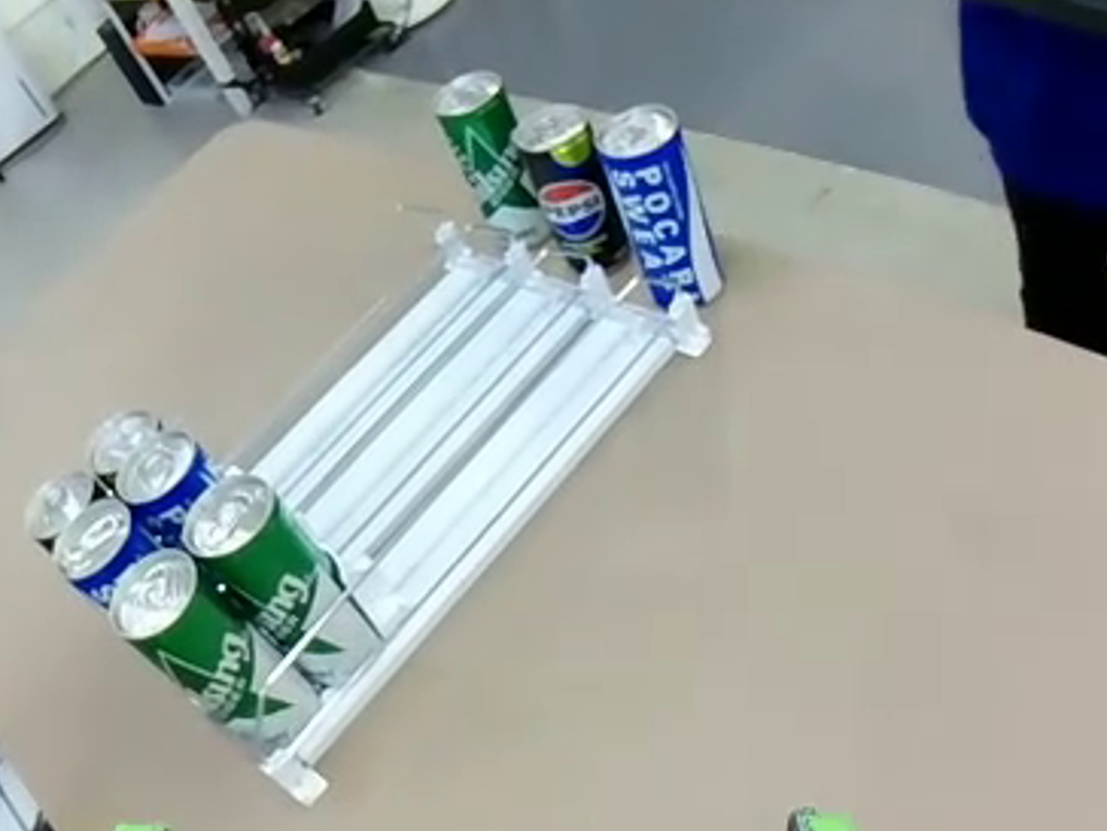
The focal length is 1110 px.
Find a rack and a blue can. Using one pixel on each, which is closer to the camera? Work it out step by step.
Rack: pixel (482, 391), depth ~ 73.0 cm
Blue can: pixel (171, 473), depth ~ 57.8 cm
Compare the depths: 57.8 < 73.0
Closer to the camera: blue can
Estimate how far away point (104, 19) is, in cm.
328.8
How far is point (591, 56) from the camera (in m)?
2.679
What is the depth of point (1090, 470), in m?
0.537
